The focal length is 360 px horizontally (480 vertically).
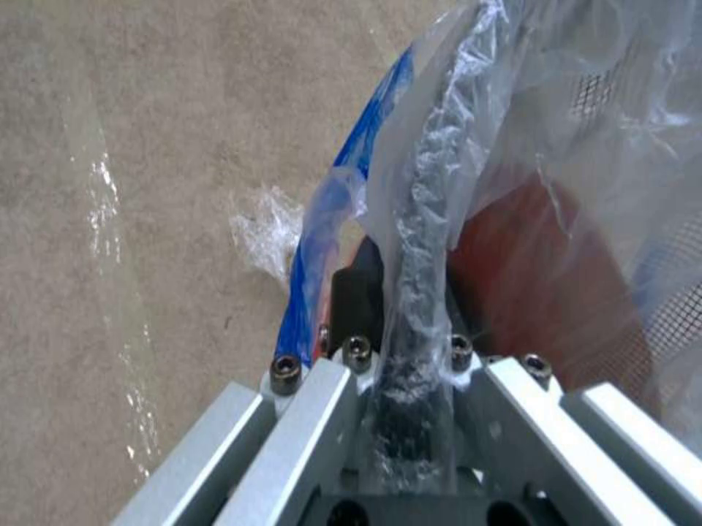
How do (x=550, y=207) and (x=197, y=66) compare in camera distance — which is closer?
(x=550, y=207)

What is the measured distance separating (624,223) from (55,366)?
497mm

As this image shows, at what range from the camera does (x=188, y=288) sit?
0.448m

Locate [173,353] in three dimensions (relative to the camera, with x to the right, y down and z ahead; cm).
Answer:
(-20.8, 8.0, 41.7)

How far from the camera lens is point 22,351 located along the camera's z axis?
0.370 meters

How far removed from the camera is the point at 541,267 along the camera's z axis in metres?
0.189

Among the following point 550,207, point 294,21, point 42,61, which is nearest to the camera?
point 550,207

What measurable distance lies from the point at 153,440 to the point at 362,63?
590mm

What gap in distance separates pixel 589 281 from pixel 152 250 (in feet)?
1.499

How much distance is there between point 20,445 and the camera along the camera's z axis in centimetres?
34.5

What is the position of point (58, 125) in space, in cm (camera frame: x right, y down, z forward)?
(-38.2, -13.4, 46.2)

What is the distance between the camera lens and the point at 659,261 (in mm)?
167

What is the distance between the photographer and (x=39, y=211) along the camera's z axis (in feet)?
1.380

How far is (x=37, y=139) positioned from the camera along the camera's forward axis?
448mm

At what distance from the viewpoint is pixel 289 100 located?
607 millimetres

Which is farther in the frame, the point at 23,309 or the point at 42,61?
the point at 42,61

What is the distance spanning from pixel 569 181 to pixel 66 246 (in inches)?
19.85

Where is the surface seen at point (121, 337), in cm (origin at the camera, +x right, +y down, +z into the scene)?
(-26.2, 6.4, 40.5)

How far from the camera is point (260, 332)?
459 millimetres

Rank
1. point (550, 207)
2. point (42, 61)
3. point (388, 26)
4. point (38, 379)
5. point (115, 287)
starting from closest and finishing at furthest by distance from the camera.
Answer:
point (550, 207) < point (38, 379) < point (115, 287) < point (42, 61) < point (388, 26)

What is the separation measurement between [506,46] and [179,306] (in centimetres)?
42.7

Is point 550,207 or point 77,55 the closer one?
point 550,207

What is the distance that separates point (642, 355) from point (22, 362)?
0.522 m
